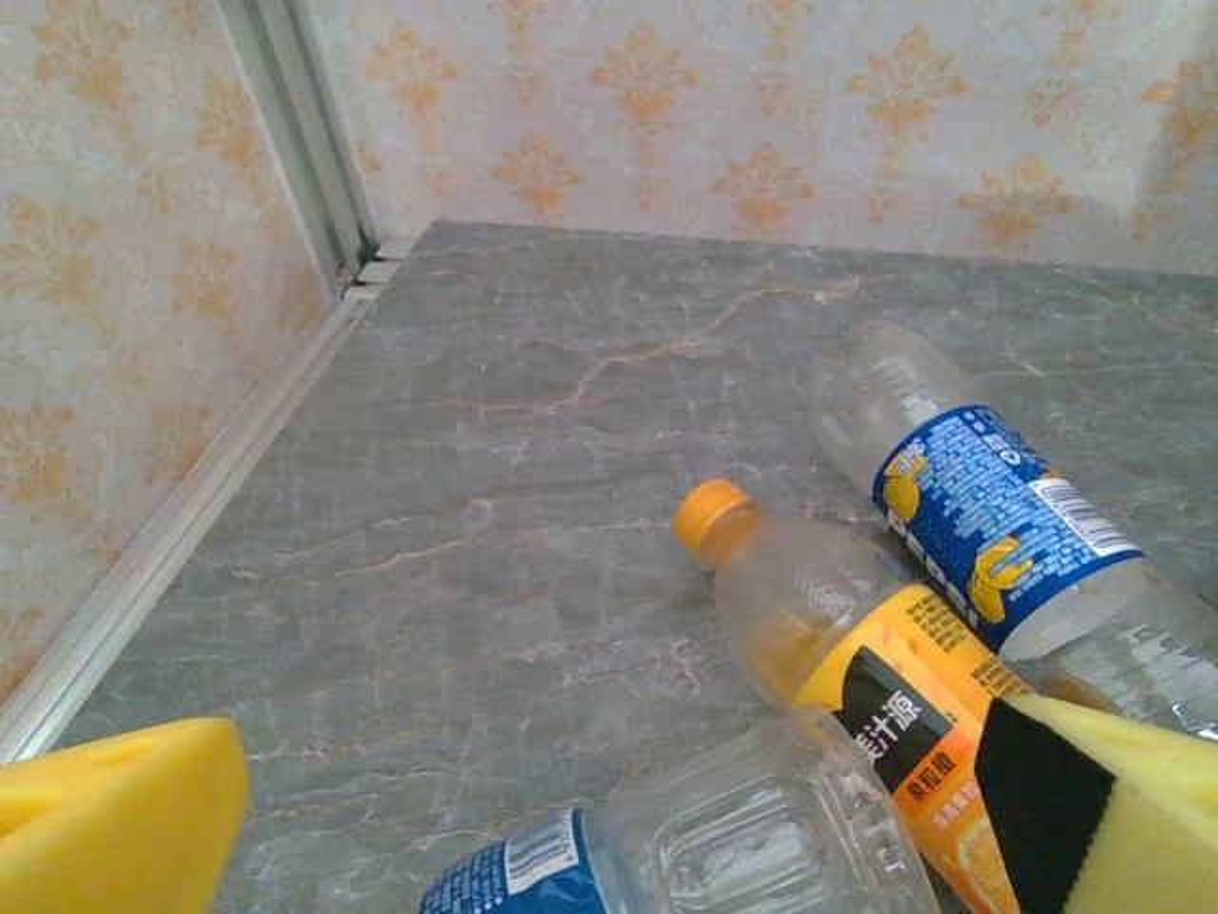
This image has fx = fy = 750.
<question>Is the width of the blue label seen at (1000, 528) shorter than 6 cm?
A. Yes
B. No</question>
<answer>B. No</answer>
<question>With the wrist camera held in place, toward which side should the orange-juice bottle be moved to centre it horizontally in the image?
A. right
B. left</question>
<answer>B. left</answer>
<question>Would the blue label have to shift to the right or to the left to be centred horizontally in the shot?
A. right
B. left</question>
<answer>B. left</answer>
